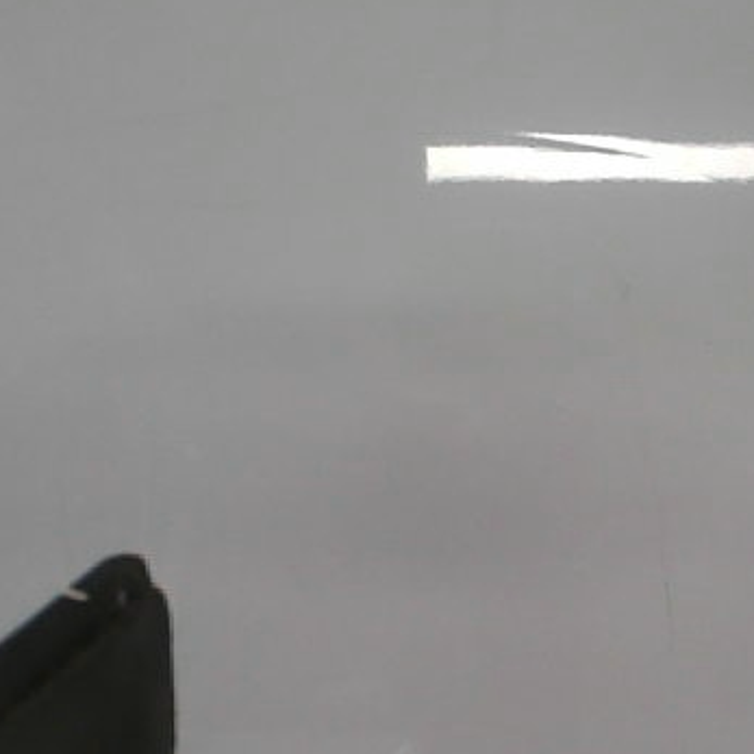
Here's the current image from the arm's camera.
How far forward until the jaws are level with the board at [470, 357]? 27.2cm.
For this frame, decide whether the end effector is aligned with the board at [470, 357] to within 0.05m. Nope.
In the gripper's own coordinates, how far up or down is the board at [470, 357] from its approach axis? Down 7.8cm.
